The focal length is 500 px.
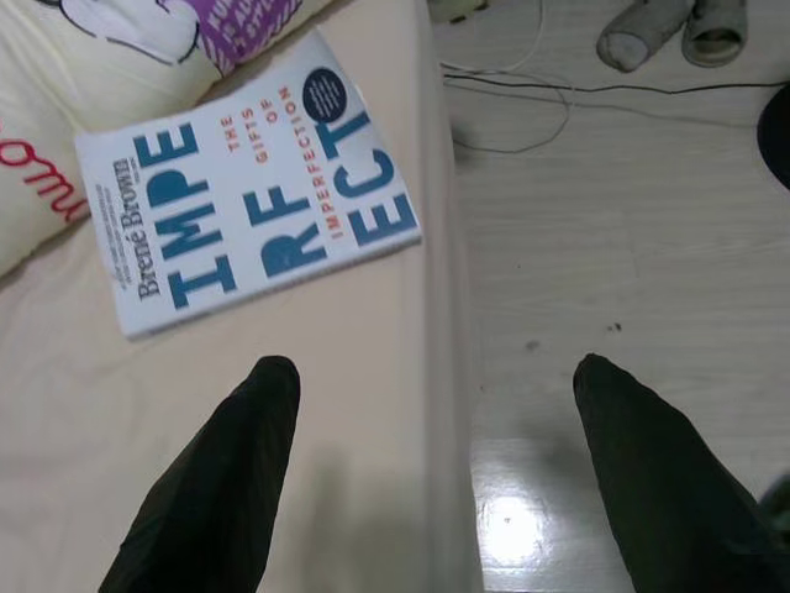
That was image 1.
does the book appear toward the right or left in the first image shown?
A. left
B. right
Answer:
A. left
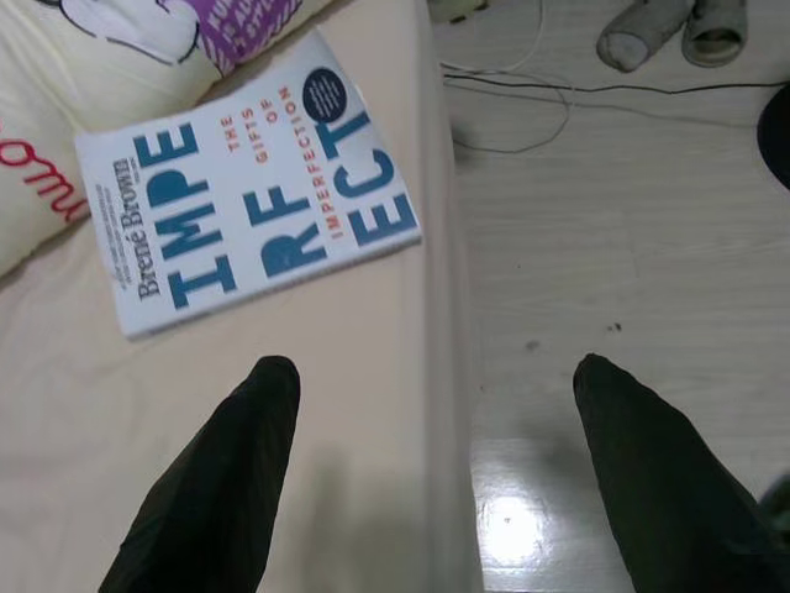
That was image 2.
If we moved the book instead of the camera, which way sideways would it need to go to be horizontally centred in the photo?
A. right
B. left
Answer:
A. right
